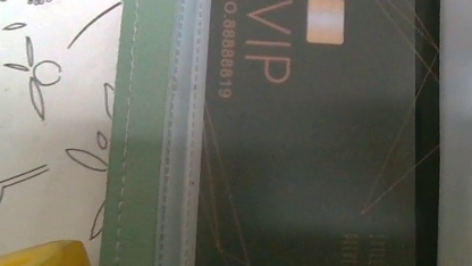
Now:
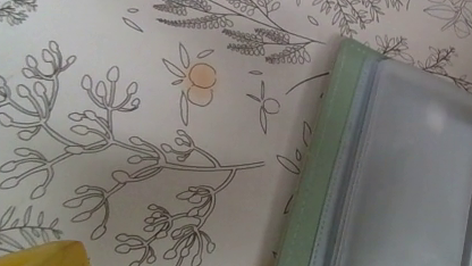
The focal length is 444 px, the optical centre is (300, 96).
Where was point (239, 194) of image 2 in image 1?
[14, 225]
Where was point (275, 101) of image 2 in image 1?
[52, 64]
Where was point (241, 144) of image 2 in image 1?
[5, 146]
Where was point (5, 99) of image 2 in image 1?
out of view
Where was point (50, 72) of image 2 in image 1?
out of view
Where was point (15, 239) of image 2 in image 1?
out of view
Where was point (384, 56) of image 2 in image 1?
out of view
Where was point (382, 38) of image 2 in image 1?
out of view
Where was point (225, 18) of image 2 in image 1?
out of view
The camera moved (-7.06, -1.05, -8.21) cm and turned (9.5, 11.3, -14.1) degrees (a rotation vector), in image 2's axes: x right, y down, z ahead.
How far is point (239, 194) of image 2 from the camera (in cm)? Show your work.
In image 1: (14, 225)
Lens distortion: small
With the camera's turn undone = (14, 225) rotated by (-9.5, -11.3, 14.1) degrees = (-193, 235)
Parallax in x = -193 − 239 = -432 px
Pixels from centre = -193 − 300 = -493 px
Depth = (focal length × move right − pixels from centre × move ahead) ÷ parallax = (444 × (-7.06) − (-493) × (-8.21)) ÷ (-432) = (-3134.64 − 4047.53) ÷ (-432) = -7182.17 ÷ (-432) = 16.6 cm
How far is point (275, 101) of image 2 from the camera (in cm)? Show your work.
In image 1: (52, 64)
Lens distortion: small
With the camera's turn undone = (52, 64) rotated by (-9.5, -11.3, 14.1) degrees = (-66, 59)
Parallax in x = -66 − 275 = -341 px
Pixels from centre = -66 − 300 = -366 px
Depth = (focal length × move right − pixels from centre × move ahead) ÷ parallax = (444 × (-7.06) − (-366) × (-8.21)) ÷ (-341) = (-3134.64 − 3004.86) ÷ (-341) = -6139.5 ÷ (-341) = 18.0 cm
